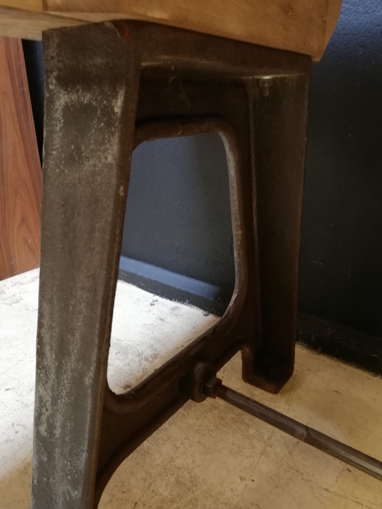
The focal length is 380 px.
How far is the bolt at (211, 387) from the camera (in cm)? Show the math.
Opposite edges: (215, 374), (206, 396)
Physical size ≈ 4.0 cm
Size in the image = sqrt((215 - 206)^2 + (396 - 374)^2) = 24 px
Depth = focal length * physical size / size in the image = 380 * 4.0 / 24 = 63.3 cm
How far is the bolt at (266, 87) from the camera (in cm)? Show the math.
Opposite edges: (264, 78), (264, 97)
Physical size ≈ 2.6 cm
Size in the image = 97 - 78 = 19 px
Depth = focal length * physical size / size in the image = 380 * 2.6 / 19 = 52.0 cm
